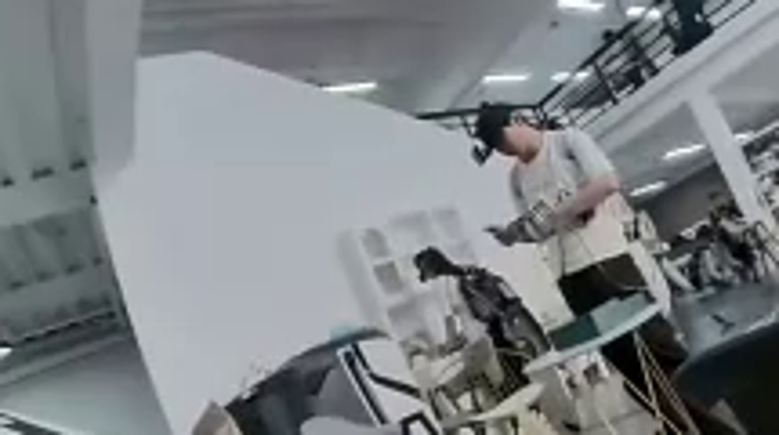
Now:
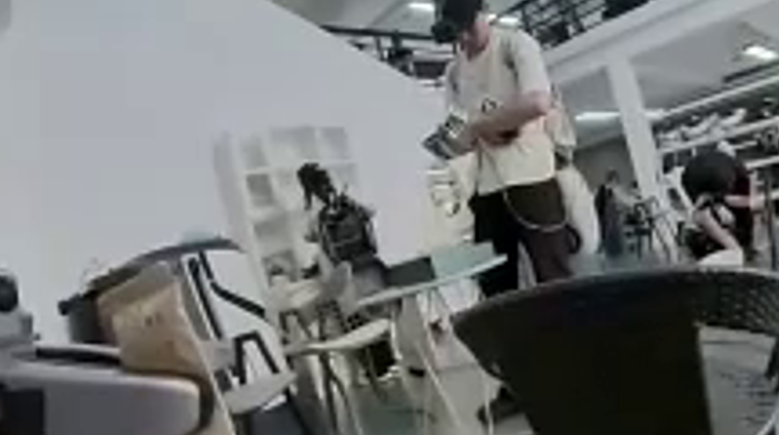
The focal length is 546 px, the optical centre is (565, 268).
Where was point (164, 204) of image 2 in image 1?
[306, 304]
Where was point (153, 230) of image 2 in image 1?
[305, 330]
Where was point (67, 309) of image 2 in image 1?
[229, 415]
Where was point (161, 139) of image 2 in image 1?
[289, 245]
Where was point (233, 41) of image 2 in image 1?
[338, 144]
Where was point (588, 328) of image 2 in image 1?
out of view
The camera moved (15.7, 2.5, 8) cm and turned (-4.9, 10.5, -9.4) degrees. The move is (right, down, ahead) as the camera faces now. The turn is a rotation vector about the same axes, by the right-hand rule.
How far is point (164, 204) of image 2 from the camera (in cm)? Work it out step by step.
Same point in image 1: (306, 304)
Lens distortion: too large to triangulate
Depth ≈ 280.9 cm
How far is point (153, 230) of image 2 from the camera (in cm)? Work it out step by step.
Same point in image 1: (305, 330)
Lens distortion: too large to triangulate
Depth ≈ 270.9 cm
